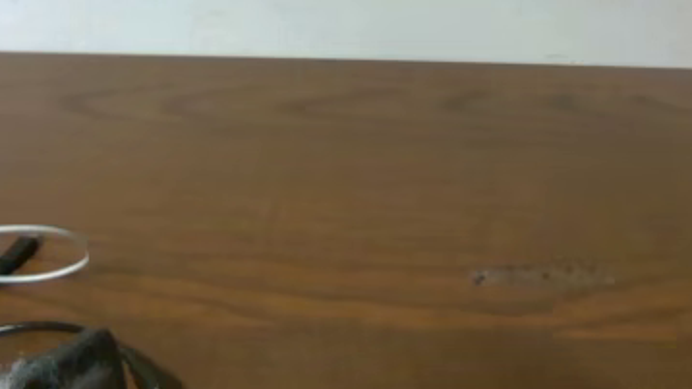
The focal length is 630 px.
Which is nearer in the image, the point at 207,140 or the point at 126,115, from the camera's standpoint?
the point at 207,140

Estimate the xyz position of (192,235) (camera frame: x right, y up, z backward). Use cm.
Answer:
(-9.3, -2.5, -40.2)

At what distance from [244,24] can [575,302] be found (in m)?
0.421

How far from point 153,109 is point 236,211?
0.574ft

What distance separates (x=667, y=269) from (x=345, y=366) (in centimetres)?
19.3

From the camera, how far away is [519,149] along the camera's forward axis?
461 millimetres

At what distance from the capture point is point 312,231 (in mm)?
397

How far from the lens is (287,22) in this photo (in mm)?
603

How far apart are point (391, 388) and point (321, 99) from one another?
30.8cm

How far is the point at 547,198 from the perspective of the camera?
0.410m

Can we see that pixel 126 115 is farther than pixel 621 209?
Yes

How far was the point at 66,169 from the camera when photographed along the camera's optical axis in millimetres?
476

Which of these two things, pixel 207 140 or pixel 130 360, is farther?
pixel 207 140

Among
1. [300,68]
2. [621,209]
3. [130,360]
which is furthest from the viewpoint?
[300,68]

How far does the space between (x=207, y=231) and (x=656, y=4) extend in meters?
0.436

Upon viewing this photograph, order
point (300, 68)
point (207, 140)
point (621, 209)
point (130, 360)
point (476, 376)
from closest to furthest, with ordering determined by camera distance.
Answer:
point (476, 376) < point (130, 360) < point (621, 209) < point (207, 140) < point (300, 68)

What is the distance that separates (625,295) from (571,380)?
0.071 meters

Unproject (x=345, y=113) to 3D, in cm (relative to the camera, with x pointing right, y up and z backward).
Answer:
(0.1, 6.8, -52.5)

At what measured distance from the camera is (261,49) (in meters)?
0.623

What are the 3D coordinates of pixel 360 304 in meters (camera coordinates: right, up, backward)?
(0.009, -0.059, -0.342)

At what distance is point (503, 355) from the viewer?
30.6 centimetres

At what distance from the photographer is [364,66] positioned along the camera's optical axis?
1.965 ft

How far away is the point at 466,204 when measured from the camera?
0.410 metres
